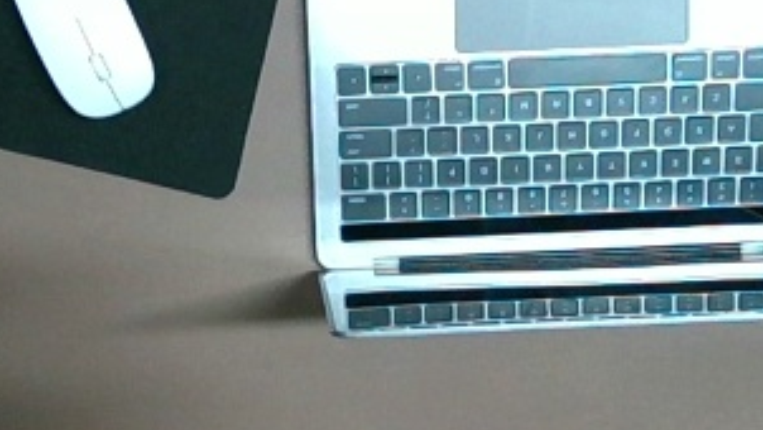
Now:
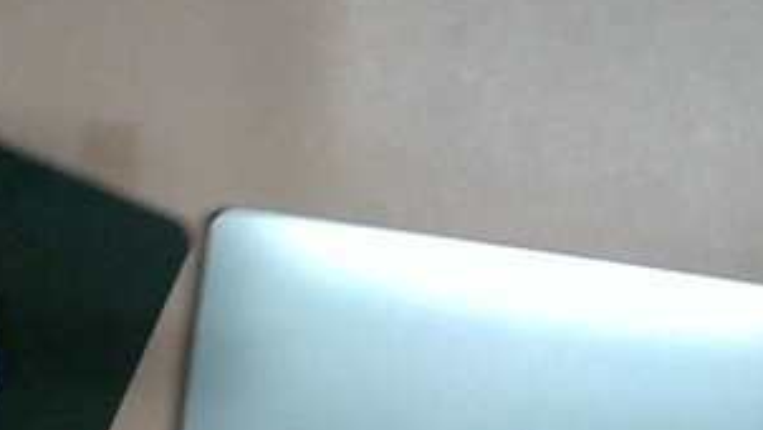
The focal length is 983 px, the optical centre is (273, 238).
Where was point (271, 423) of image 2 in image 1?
[380, 71]
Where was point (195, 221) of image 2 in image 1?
out of view
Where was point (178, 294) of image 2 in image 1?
out of view
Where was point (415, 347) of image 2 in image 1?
out of view
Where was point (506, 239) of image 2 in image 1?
out of view
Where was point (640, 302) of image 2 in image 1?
out of view
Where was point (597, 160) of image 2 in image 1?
out of view
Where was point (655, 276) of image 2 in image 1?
out of view
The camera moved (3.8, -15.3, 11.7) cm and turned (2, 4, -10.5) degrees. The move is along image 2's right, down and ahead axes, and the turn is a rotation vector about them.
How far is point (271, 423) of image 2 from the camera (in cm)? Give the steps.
Same point in image 1: (380, 71)
Lens distortion: small
Without the rotation = (380, 71) rotated by (-2, -4, 10.5) degrees = (336, 123)
Parallax in y = 123 − 423 = -300 px
Pixels from centre = 123 − 238 = -115 px
Depth = (focal length × move down − pixels from centre × move ahead) ÷ parallax = (983 × (-15.3) − (-115) × 11.7) ÷ (-300) = (-15039.9 − (-1345.5)) ÷ (-300) = -13694.4 ÷ (-300) = 45.6 cm
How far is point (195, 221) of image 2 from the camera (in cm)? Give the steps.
Same point in image 1: out of view, so can't triangulate
Depth ≈ 44.9 cm
